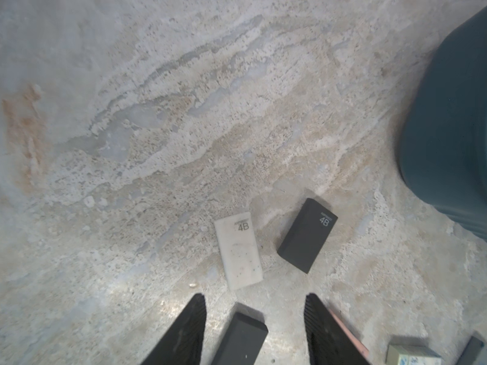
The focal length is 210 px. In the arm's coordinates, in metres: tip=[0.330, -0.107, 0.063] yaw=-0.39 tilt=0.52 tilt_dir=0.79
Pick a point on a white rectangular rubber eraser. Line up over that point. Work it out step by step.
White rectangular rubber eraser: at (235, 232)
Going straight down, the gripper lands at: (243, 268)
Gap right in the image ≈ -0.006 m
Gap up in the image ≈ 0.022 m
Image right, in the arm's axes = (cos(yaw), sin(yaw)) = (cos(-0.39), sin(-0.39)) = (0.925, -0.380)
Image up, in the arm's axes = (-sin(yaw), cos(yaw)) = (0.380, 0.925)
Move = gap right × image right + gap up × image up = -0.006 × (0.925, -0.380) + 0.022 × (0.380, 0.925) = (0.003, 0.023) m
Target = tip + move = (0.330, -0.107) + (0.003, 0.023) = (0.333, -0.084) m
Distance to move = √(0.003² + 0.023²) = 0.023 m
Lined up before moving (within 0.02 m)? 0.023 ≥ 0.02, so no
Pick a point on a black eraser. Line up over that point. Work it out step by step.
Black eraser: at (306, 237)
Going straight down, the gripper lands at: (243, 268)
Gap right in the image ≈ 0.044 m
Gap up in the image ≈ 0.017 m
Image right, in the arm's axes = (cos(yaw), sin(yaw)) = (cos(-0.39), sin(-0.39)) = (0.925, -0.380)
Image up, in the arm's axes = (-sin(yaw), cos(yaw)) = (0.380, 0.925)
Move = gap right × image right + gap up × image up = 0.044 × (0.925, -0.380) + 0.017 × (0.380, 0.925) = (0.047, -0.001) m
Target = tip + move = (0.330, -0.107) + (0.047, -0.001) = (0.377, -0.108) m
Distance to move = √(0.047² + (-0.001)²) = 0.047 m
Lined up before moving (within 0.02 m)? 0.047 ≥ 0.02, so no
